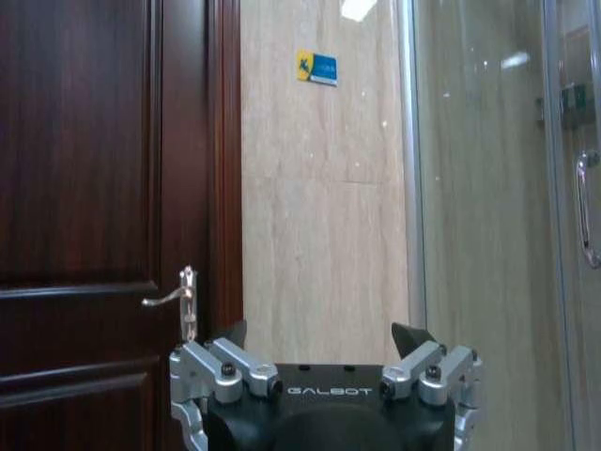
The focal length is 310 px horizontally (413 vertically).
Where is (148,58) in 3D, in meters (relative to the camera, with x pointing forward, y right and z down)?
(0.796, -0.407, -0.328)

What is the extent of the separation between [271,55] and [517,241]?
2.247 ft

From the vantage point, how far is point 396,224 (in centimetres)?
92.7

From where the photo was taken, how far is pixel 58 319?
69.3 cm

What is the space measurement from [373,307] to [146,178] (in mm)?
662

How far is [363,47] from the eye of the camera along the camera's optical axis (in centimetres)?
93.3

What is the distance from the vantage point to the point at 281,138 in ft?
2.674

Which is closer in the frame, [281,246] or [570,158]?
[570,158]

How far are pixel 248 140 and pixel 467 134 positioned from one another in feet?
1.839

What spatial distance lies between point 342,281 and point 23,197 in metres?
0.771

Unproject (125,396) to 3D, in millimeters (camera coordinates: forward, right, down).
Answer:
(731, -432, 309)

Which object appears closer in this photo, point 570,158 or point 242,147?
point 570,158

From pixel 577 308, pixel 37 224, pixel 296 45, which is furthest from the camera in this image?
pixel 296 45

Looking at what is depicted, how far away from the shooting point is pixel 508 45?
693 mm

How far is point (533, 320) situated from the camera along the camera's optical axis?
0.625 meters

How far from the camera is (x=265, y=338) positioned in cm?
76.1

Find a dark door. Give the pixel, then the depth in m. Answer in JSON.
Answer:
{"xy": [95, 208], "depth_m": 0.733}

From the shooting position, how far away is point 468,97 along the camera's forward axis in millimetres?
785
